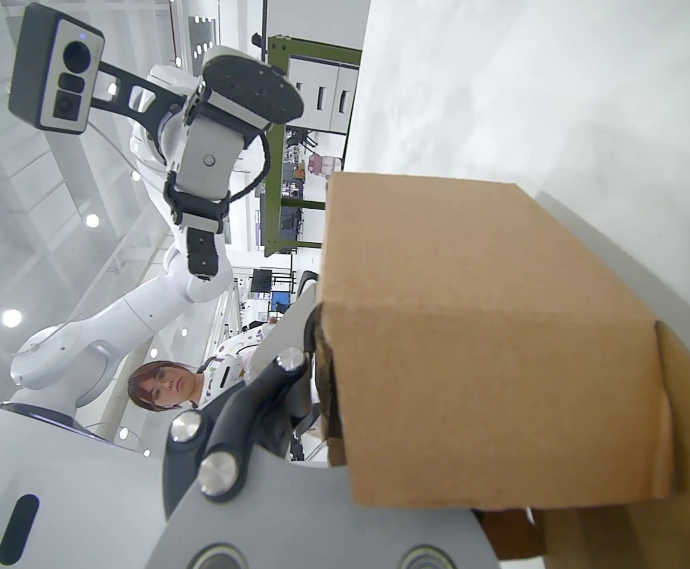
- Checking: how far is the carton @ (487, 345) from my camera right now, in meters?
= 0.058
- Which is closest to the camera between the spot at (114, 561) and the spot at (325, 80)?
= spot at (114, 561)
- In terms of distance to the camera, which is greater: the spot at (573, 167) or the spot at (406, 462)?
= spot at (573, 167)
- How much distance lies between the carton @ (487, 345) and the spot at (114, 561), point to point, in meters?
= 0.501
- How far away does the spot at (82, 185) sit from the point where this was shot, in meters?
= 4.156
- Report the depth value at the spot at (364, 248). (Unit: meters)
= 0.076
- If I'm looking through this camera, how far away is the spot at (616, 179), in meters?
= 0.091
